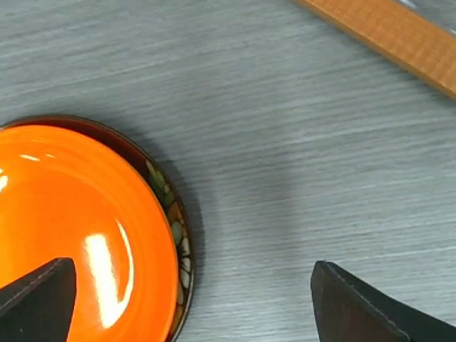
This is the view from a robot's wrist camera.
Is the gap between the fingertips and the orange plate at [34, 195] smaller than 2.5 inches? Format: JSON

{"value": false}

